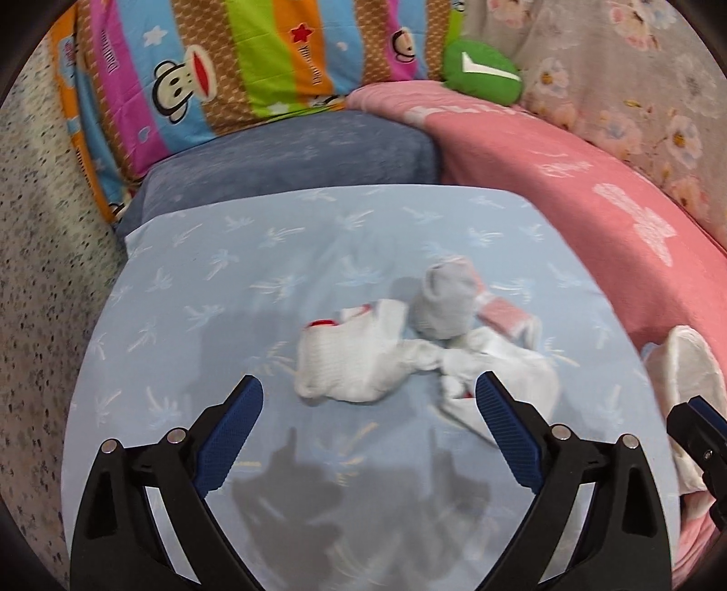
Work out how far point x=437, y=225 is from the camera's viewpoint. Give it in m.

In this image, the depth of point x=437, y=225 is roughly 0.337 m.

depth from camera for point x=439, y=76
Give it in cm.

In camera coordinates, point x=439, y=76 has a depth of 86.9 cm.

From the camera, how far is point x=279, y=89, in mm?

In this image, the depth of point x=279, y=89 is roughly 620 mm.

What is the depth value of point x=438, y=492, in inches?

Point x=438, y=492 lies at roughly 6.1 in from the camera.

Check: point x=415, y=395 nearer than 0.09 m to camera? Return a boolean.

False

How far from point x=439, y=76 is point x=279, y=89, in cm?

The estimated distance from point x=439, y=76 to point x=279, y=89 is 68.4 cm.

